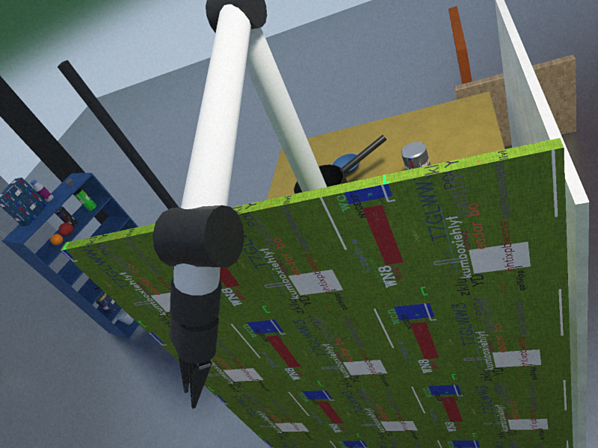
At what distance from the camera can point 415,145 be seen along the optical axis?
1.395 meters

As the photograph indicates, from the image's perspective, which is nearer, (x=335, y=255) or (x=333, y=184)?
(x=335, y=255)

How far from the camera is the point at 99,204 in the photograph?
2654 millimetres

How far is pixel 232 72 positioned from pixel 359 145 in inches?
40.44

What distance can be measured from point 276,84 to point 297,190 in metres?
0.615

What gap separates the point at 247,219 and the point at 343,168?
2.634 feet

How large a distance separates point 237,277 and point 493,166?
46.4 cm

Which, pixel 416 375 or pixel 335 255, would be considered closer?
pixel 335 255

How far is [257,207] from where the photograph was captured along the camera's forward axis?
712 mm

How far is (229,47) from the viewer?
2.492ft

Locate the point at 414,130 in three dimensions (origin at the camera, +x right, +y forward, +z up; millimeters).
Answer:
(405, 1640, 329)

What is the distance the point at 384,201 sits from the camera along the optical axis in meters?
0.659

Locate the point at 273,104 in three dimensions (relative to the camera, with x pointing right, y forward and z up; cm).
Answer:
(-5.2, 94.9, 24.3)

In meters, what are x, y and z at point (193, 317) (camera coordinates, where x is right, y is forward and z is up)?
(-0.138, 0.612, -0.123)

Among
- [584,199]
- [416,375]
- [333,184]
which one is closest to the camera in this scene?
[584,199]

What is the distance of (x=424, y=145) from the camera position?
1.376 metres

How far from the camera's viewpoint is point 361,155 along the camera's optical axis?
1472mm

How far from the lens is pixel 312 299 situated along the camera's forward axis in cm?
85.2

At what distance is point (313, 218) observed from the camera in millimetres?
702

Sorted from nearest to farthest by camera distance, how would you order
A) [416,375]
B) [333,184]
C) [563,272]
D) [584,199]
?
[563,272]
[584,199]
[416,375]
[333,184]

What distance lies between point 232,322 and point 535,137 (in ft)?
2.675

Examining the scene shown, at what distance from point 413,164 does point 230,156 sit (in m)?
0.851

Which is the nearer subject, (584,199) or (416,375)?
(584,199)
